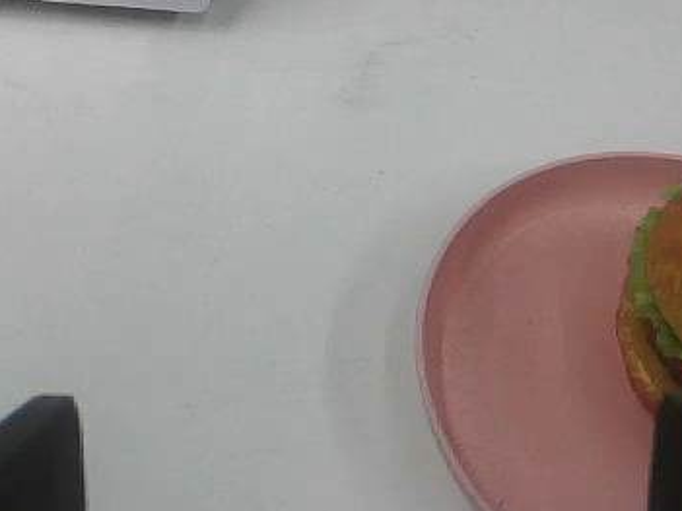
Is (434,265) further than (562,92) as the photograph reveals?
No

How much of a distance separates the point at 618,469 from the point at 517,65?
23.5 centimetres

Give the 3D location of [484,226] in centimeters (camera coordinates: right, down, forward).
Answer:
(6.2, -1.3, 41.3)

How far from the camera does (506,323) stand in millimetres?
402

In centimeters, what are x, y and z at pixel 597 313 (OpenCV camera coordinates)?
(10.7, 2.4, 40.5)

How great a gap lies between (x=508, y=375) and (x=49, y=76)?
0.288 metres

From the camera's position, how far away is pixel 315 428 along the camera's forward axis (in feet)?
1.262

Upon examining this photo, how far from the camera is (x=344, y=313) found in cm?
41.7

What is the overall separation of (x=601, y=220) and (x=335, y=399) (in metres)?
0.145

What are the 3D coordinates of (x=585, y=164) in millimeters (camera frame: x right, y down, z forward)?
(109, -41, 428)

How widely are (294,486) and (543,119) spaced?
0.229 m

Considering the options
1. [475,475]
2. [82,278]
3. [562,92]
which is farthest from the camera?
[562,92]

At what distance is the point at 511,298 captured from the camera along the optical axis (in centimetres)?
40.9

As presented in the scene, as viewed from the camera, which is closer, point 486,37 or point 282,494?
point 282,494

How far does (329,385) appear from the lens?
39.7 centimetres

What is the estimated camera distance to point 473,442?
0.372 m

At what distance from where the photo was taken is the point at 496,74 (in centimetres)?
50.9

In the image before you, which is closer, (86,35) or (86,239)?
(86,239)

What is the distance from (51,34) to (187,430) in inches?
10.13

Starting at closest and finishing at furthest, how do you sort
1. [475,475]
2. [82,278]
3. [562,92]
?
[475,475]
[82,278]
[562,92]

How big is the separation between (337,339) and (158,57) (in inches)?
7.99

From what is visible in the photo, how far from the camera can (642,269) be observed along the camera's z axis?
0.351 meters

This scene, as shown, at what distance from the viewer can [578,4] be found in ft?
1.784
